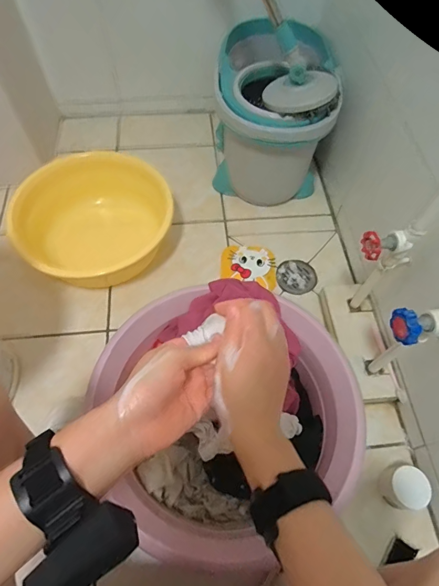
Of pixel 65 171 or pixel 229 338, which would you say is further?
pixel 65 171

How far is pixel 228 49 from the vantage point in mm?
1013

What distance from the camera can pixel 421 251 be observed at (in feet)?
2.268

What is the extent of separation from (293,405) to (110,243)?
2.243 feet

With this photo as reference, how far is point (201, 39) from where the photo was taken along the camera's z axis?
116.7 cm

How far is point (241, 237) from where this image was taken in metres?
1.028

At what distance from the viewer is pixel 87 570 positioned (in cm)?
23.8

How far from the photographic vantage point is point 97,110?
1.239 metres

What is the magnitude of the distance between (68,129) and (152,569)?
49.13 inches

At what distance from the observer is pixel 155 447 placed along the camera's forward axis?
286 mm

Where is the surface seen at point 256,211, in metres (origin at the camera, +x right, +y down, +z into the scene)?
(0.111, -0.245, 1.118)

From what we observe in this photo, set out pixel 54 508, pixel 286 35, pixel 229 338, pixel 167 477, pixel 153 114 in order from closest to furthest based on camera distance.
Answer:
pixel 54 508 < pixel 229 338 < pixel 167 477 < pixel 286 35 < pixel 153 114

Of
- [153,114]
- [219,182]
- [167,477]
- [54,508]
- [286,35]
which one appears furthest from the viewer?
[153,114]

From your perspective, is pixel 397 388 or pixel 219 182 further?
pixel 219 182

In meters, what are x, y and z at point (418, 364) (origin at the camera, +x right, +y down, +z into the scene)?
(0.394, 0.141, 0.738)

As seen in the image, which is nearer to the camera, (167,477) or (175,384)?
(175,384)

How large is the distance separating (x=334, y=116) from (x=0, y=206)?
958 millimetres

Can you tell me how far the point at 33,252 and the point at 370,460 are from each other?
3.060ft

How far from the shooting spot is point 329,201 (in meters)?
1.090

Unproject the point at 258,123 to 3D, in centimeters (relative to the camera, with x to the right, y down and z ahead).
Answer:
(8.9, -38.9, 85.7)

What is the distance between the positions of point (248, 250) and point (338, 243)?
0.254 m

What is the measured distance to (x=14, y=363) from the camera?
2.718ft

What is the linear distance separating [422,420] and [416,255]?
1.038 feet
